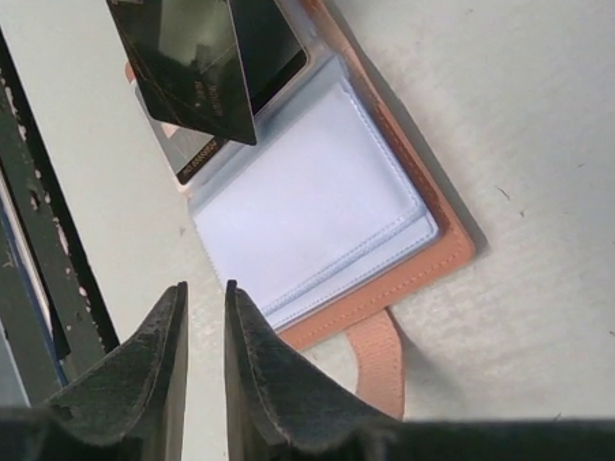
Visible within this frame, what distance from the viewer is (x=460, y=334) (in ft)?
0.663

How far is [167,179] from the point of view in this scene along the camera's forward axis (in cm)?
27.7

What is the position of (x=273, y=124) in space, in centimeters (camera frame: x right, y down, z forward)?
(-1.3, -3.9, 22.0)

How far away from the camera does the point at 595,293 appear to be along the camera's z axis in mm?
177

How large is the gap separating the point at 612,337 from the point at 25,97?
33.4cm

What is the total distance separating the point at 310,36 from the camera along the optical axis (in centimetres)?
20.5

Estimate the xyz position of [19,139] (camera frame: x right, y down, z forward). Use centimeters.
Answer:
(-18.5, -5.9, 35.5)

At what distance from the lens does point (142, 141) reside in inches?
11.17

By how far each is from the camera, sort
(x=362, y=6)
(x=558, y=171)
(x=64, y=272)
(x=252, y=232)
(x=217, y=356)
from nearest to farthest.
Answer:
(x=558, y=171), (x=362, y=6), (x=252, y=232), (x=217, y=356), (x=64, y=272)

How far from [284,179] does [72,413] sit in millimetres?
161

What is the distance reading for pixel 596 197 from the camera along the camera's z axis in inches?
6.80

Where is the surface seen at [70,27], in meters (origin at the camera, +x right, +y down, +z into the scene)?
(-0.130, -0.112, 0.306)

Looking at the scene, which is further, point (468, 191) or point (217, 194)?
point (217, 194)

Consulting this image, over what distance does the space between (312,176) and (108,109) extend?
140 millimetres

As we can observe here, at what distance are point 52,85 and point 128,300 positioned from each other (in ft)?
0.441

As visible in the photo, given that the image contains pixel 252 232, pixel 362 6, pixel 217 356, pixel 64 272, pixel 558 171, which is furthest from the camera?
pixel 64 272

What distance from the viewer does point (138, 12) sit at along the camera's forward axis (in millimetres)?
193

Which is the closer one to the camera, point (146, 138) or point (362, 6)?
point (362, 6)

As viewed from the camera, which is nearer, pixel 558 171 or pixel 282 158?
pixel 558 171

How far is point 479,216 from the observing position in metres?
0.192

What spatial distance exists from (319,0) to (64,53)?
175mm

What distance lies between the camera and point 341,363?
231 mm
